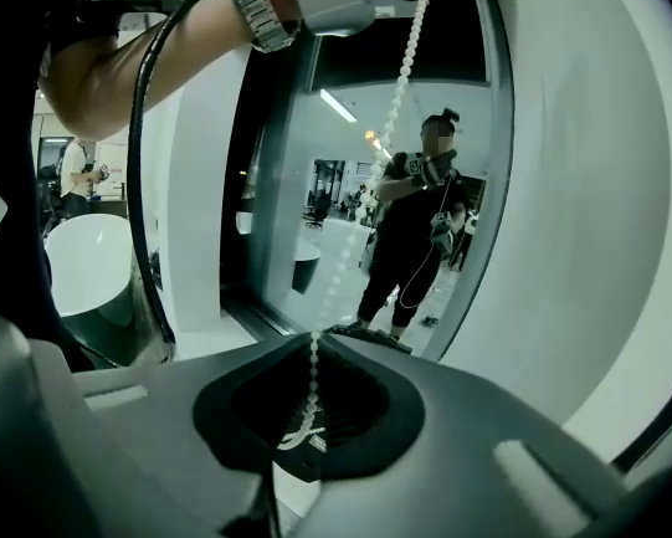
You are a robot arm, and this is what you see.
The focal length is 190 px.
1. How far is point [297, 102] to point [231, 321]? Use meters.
approx. 0.957 m
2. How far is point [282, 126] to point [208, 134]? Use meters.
approx. 0.335 m
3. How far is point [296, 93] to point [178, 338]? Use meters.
approx. 1.085 m
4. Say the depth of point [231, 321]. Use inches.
approx. 27.8 in
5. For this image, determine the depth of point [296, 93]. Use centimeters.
approx. 57.3 cm
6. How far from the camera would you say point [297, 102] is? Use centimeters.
approx. 58.9 cm
